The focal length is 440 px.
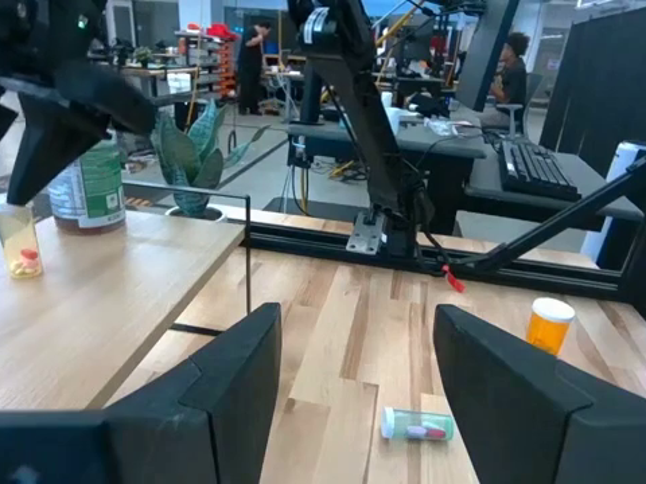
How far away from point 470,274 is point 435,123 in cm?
55.4

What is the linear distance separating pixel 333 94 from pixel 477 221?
0.562 m

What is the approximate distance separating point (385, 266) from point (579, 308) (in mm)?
288

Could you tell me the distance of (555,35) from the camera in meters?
4.208

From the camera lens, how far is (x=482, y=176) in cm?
100.5

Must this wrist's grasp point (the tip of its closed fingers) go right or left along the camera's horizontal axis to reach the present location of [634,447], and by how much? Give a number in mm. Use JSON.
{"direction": "right", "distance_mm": 24}

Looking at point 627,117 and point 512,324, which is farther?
point 627,117

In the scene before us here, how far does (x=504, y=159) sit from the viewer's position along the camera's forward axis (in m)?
1.100

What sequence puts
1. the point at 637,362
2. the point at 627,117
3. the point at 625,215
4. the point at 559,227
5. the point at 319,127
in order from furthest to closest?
the point at 627,117, the point at 319,127, the point at 625,215, the point at 559,227, the point at 637,362

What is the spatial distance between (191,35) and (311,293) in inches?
191.96

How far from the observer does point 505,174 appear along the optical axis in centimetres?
97.3

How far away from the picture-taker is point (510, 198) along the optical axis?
0.910 meters

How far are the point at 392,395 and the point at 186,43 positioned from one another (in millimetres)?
5074

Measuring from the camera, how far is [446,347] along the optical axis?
0.318 feet

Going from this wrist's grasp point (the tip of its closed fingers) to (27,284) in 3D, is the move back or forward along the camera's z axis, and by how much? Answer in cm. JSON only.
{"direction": "forward", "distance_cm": 21.1}

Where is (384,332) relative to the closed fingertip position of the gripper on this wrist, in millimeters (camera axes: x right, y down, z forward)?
(67, 93, 435)

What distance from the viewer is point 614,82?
11.079 ft

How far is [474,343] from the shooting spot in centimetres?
8.3

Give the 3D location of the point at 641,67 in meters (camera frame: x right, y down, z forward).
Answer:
(2.284, -1.251, 3.123)

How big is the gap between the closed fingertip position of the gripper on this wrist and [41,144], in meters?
0.282

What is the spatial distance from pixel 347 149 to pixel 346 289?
0.473 metres

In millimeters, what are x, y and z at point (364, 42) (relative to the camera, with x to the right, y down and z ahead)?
(44, -217, 475)

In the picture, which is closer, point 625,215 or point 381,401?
point 381,401

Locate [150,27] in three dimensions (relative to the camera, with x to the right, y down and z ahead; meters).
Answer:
(-1.854, -2.299, 4.643)

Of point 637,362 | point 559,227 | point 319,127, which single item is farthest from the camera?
point 319,127

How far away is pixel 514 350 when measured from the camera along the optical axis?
0.078 m

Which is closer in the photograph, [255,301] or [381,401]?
[381,401]
